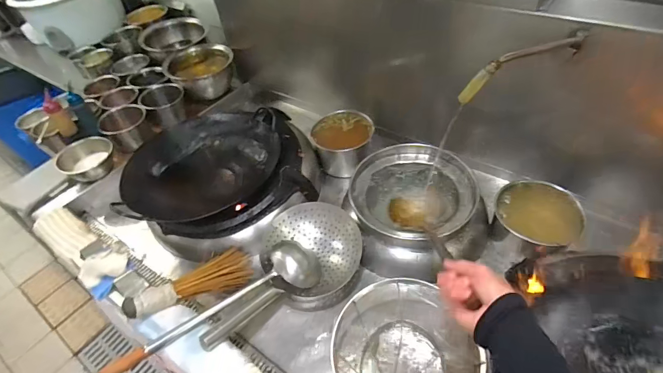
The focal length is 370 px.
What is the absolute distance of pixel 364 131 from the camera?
46.13 inches

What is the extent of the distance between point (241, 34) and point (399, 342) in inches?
51.02

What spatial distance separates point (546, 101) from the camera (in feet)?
3.397

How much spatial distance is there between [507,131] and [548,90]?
0.498 feet

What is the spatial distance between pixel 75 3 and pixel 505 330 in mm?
2076

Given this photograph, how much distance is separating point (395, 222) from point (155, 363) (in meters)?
1.290

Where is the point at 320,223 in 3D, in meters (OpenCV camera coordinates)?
(-0.029, 0.100, 0.995)

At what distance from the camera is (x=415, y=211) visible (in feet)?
2.993

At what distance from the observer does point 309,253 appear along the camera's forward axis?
952 millimetres

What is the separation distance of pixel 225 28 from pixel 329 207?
36.82 inches

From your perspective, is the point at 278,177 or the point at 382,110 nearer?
the point at 278,177

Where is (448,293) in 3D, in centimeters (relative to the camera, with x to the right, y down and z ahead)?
(16.2, 14.8, 51.7)

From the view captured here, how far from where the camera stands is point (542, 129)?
1.068 metres

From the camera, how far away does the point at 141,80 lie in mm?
1437

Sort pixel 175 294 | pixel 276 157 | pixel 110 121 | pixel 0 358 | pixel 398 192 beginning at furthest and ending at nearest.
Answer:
pixel 0 358
pixel 110 121
pixel 276 157
pixel 398 192
pixel 175 294

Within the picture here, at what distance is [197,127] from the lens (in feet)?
3.890

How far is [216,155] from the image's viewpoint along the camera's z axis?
3.887 feet

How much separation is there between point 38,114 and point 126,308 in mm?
1024

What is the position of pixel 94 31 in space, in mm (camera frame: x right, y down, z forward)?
(-1116, -729, 1753)

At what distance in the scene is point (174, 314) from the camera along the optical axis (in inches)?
31.94

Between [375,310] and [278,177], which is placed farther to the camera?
[278,177]

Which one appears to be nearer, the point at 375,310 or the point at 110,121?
the point at 375,310

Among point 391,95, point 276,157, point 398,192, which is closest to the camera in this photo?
point 398,192
